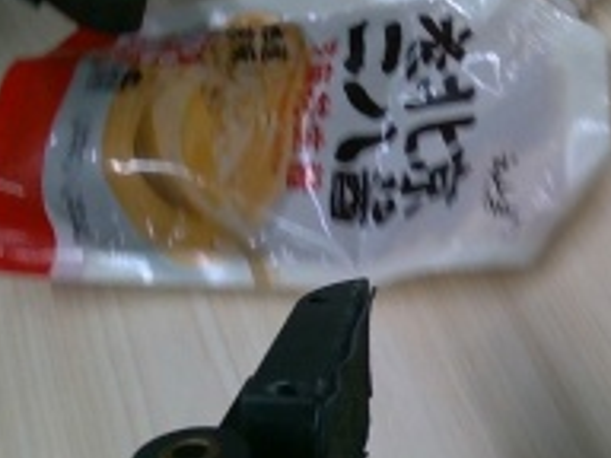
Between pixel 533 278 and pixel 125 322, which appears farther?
pixel 125 322

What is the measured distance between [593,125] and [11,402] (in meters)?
0.166

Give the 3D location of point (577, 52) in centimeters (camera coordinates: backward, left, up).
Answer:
(-16.4, -6.7, 4.4)

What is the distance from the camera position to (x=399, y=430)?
149 millimetres

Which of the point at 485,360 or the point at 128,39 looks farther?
the point at 128,39

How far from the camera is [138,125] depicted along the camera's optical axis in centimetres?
18.5

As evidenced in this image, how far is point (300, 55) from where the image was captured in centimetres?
18.7

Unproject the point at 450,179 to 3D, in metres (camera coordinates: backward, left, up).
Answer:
(-0.159, -0.034, 0.012)

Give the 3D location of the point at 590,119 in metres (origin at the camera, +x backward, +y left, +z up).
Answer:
(-0.156, -0.067, 0.026)

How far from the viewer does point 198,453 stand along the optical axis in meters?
0.070

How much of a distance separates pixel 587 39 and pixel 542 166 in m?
0.036

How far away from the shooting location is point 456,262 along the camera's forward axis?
155 millimetres

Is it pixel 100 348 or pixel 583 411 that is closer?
pixel 583 411

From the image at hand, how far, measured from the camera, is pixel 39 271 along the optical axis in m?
0.192

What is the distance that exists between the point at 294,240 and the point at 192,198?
26 millimetres

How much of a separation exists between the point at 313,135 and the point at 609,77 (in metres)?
0.074

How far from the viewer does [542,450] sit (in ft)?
0.437

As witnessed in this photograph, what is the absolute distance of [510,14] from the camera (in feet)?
0.567

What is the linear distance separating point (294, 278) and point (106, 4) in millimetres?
74

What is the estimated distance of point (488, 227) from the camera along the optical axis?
155 mm

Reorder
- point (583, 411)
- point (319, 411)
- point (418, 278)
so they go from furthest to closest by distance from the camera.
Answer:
1. point (418, 278)
2. point (583, 411)
3. point (319, 411)

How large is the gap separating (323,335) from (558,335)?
0.256ft

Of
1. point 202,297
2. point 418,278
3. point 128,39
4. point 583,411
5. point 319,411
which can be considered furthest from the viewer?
point 128,39
